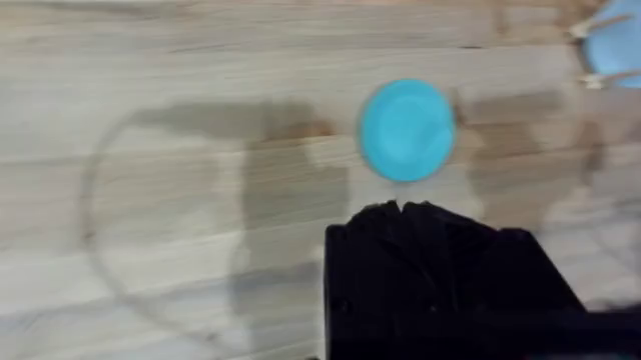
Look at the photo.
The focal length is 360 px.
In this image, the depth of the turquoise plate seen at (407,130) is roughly 419 mm.
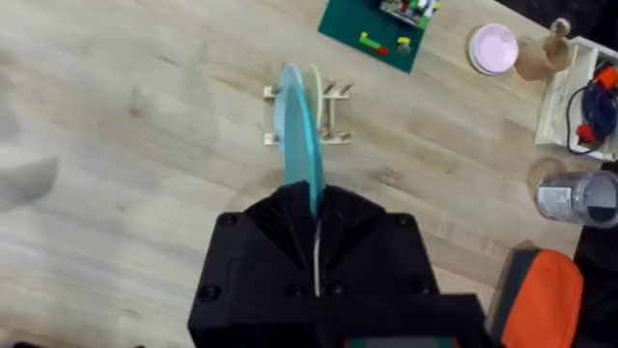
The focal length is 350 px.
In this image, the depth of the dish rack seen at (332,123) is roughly 529 mm.
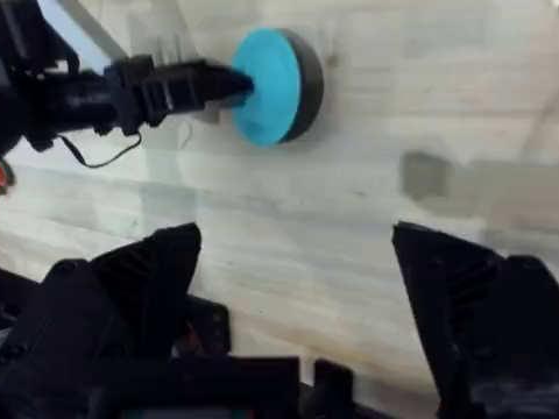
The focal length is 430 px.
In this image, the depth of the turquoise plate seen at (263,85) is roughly 427 mm.
